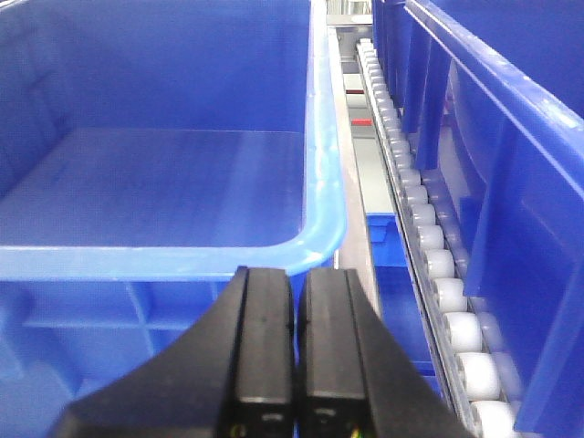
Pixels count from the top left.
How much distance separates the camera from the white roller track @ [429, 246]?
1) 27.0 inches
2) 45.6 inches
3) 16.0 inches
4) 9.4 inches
3

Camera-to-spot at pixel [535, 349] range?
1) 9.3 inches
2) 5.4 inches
1

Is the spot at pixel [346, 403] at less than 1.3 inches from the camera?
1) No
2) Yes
1

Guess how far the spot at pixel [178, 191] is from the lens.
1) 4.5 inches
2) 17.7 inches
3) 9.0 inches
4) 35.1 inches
2

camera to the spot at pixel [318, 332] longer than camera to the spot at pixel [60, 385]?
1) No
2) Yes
1

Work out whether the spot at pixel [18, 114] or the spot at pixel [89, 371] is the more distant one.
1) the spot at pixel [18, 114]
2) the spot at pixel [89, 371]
1

